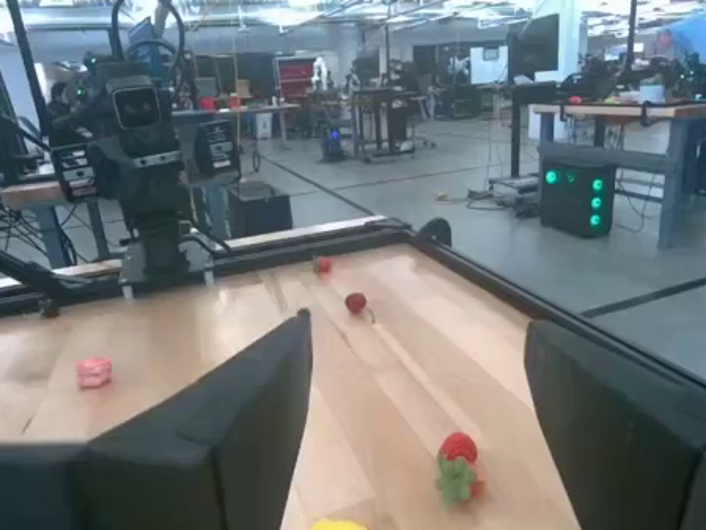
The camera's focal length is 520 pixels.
> Tell me how to nudge the arm so it's aiming right at the strawberry seen at (458, 464). In mm, please.
Right: 39 millimetres / down: 173 millimetres
